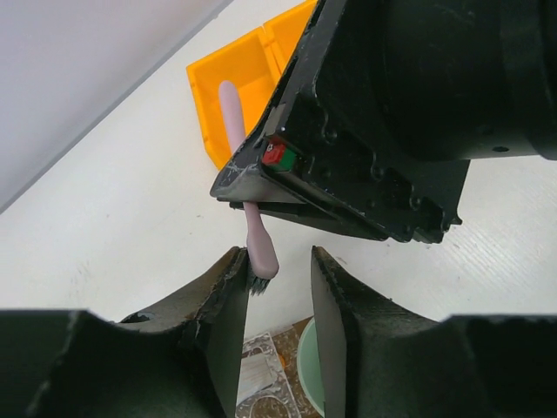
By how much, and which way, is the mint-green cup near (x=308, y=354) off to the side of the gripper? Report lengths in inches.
Right: 0.9 in.
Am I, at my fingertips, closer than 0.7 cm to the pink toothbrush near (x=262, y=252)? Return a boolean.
False
